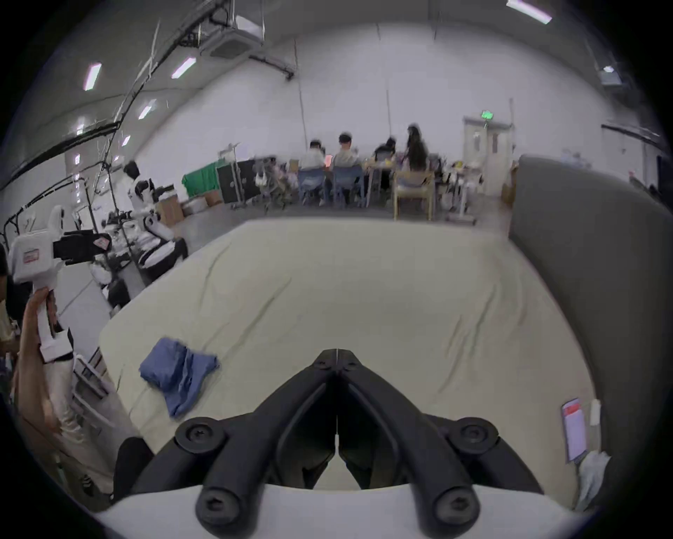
The range from the camera to point (458,234) is 99.8 cm.
Between point (240,248) and point (449,375), the one lying at greater depth is point (240,248).
The distance from the camera to point (253,376) comes out to 41.7 cm.
Of point (411,202) and point (326,305), the one sitting further away is point (411,202).
